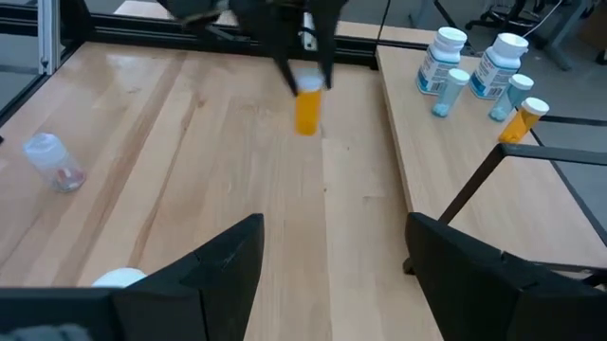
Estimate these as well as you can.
depth of point (502,67) = 17in.
point (557,27) z-depth = 102in.
d(point (406,53), point (502,67)) = 6in.
point (568,22) depth estimate = 99in.
point (276,257) depth estimate = 12in.
depth at point (406,53) = 21in.
deeper object, point (309,159) vs point (76,266) = Point (309,159).
Distance (point (557,27), point (76,266)) = 141in.
